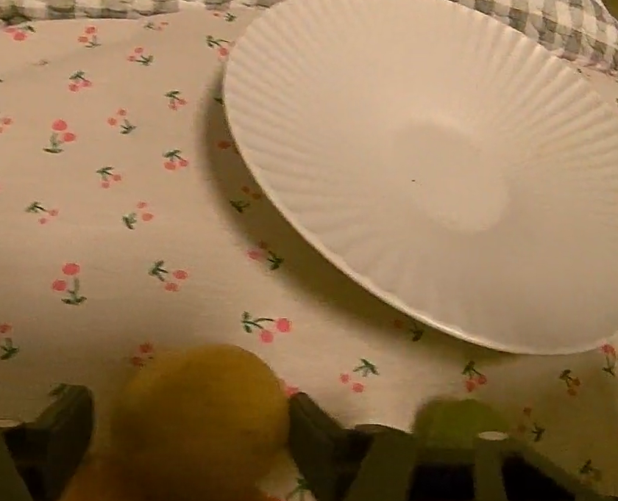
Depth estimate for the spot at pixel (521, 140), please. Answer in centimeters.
26.6
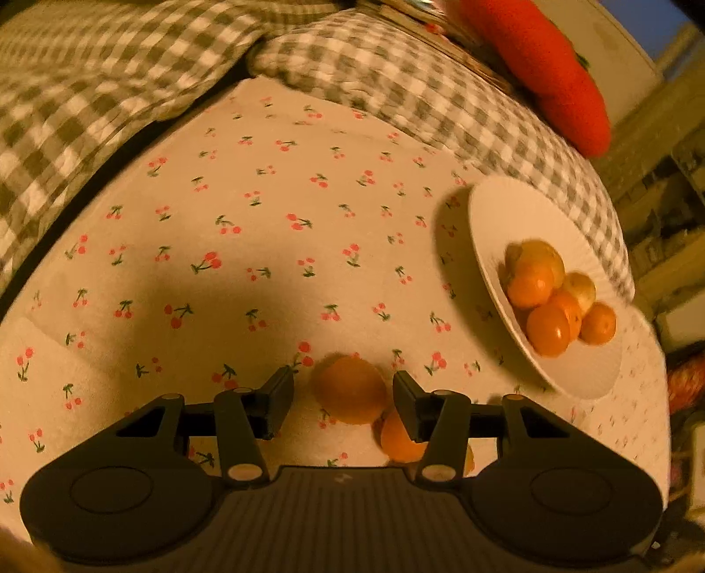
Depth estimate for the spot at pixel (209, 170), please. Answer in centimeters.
20.1
